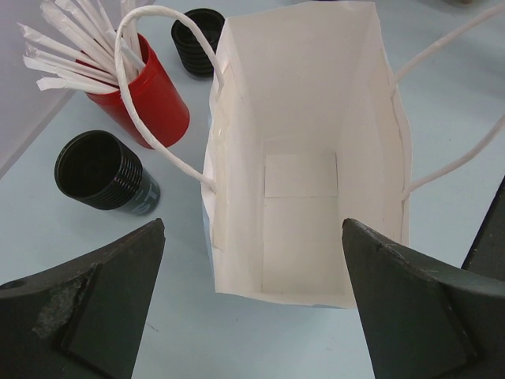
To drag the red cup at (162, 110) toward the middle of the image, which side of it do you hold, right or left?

Right.

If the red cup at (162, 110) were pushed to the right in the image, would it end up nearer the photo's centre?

Yes.

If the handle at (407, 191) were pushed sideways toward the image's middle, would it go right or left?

Left.

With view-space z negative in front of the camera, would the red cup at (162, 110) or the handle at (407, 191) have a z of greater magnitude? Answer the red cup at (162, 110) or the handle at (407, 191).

The red cup.

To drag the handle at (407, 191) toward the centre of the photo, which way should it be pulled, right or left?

Left.

